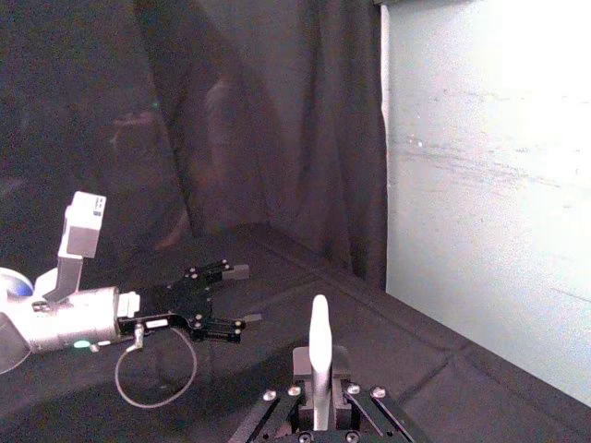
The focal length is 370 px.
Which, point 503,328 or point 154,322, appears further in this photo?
point 503,328

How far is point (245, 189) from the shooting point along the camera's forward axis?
2.974 feet

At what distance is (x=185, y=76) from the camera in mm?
756

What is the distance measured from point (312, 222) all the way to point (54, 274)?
2.240 feet

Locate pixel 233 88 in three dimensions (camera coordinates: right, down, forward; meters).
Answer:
(-0.137, -0.297, 0.802)

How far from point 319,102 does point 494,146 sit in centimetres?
38.4

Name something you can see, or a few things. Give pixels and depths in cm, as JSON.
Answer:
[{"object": "dark curtain", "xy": [231, 111], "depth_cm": 82.0}]

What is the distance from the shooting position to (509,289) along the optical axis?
0.74m

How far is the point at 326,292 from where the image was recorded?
0.62 meters

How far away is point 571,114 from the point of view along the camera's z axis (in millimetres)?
576

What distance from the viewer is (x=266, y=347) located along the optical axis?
50.4cm

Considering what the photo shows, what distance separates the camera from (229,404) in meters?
0.42

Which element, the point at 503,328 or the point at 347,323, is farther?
the point at 503,328

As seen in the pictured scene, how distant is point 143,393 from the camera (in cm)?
44.5

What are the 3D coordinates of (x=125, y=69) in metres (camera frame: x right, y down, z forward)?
(-0.333, -0.300, 0.707)

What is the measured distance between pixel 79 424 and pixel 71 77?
1.954 feet

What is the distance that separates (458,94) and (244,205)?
1.773 feet

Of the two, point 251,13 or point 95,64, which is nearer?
point 95,64
